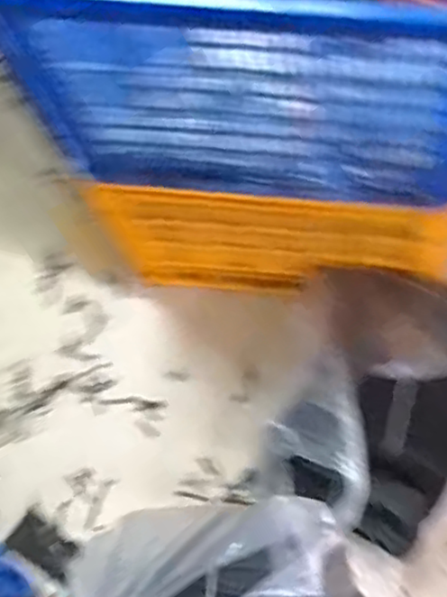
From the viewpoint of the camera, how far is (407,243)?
1.032m

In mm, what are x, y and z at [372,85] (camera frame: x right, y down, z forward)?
(171, -245, 757)

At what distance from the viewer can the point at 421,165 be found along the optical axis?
33.82 inches

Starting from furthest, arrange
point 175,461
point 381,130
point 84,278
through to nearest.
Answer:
1. point 84,278
2. point 175,461
3. point 381,130

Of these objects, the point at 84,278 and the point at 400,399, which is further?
the point at 84,278

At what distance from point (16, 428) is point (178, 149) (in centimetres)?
62.4

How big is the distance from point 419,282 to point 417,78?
0.451 meters

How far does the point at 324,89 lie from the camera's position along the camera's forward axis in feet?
2.566

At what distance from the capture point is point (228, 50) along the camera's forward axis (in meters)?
0.748

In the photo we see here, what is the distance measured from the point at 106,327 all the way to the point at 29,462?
10.56 inches

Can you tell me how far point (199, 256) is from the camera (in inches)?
48.64

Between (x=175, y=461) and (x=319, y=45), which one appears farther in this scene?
(x=175, y=461)

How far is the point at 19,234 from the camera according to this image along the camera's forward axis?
147.7 centimetres

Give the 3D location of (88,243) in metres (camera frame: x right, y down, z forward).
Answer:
(-0.262, -0.114, 1.408)

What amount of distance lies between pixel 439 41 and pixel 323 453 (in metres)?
0.547

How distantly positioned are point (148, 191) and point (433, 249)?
1.483 feet

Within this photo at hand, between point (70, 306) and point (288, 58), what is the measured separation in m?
0.789

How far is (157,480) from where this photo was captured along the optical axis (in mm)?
1210

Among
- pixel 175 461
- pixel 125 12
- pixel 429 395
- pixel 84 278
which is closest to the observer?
pixel 125 12

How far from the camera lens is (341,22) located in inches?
26.69

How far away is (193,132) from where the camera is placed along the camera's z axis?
91.5cm

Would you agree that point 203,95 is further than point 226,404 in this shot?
No

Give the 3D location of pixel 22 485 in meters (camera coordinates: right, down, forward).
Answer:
(-0.339, 0.319, 1.261)
